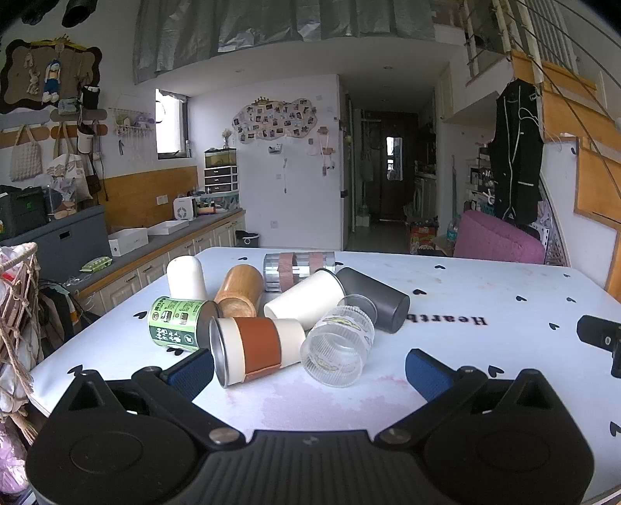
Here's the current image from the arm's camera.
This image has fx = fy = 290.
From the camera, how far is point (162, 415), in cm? 6.8cm.
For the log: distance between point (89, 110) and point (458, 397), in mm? 2516mm.
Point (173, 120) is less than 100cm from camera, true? No.
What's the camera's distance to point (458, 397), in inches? 2.9in.
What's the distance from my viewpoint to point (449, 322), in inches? 16.9in.
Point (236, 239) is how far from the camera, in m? 2.963m.
